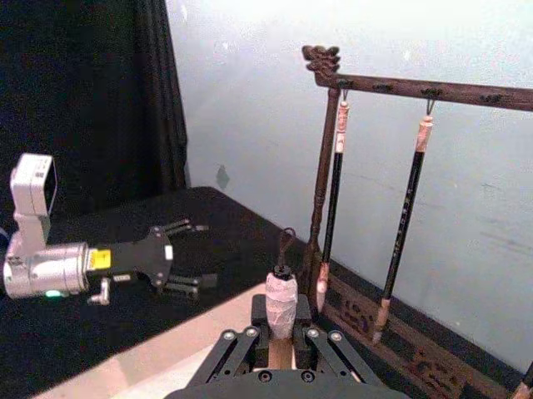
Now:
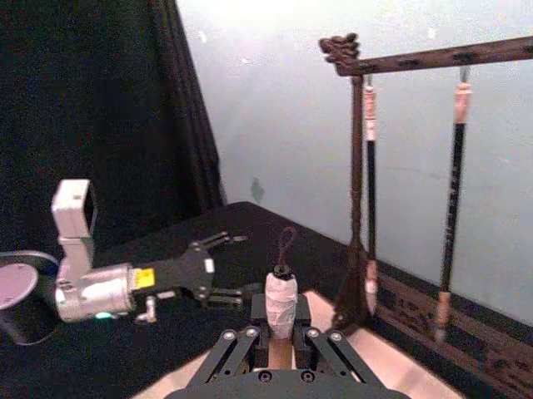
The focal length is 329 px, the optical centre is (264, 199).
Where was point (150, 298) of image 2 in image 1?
[105, 280]
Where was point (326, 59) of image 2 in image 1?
[307, 66]
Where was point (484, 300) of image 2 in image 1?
[419, 306]
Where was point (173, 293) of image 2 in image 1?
[129, 277]
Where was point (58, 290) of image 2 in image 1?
[6, 265]
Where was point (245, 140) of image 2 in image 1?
[216, 126]
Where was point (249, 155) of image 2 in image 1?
[218, 143]
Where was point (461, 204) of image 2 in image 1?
[410, 222]
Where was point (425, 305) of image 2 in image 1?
[367, 308]
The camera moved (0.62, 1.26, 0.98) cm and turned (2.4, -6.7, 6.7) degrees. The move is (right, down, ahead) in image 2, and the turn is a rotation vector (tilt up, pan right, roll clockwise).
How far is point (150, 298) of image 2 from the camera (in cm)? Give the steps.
In image 1: (105, 280)
Lens distortion: small
Corrected for the turn = (105, 280) rotated by (-2.4, 6.7, -6.7) degrees = (159, 306)
Parallax in x = 159 - 150 = 9 px, too small to triangulate
Estimated depth ≈ 37.8 cm
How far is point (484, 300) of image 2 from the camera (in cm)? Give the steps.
In image 1: (419, 306)
Lens distortion: small
Corrected for the turn = (419, 306) rotated by (-2.4, 6.7, -6.7) degrees = (485, 307)
Parallax in y = 307 - 300 = 7 px, too small to triangulate
Estimated depth ≈ 45.9 cm
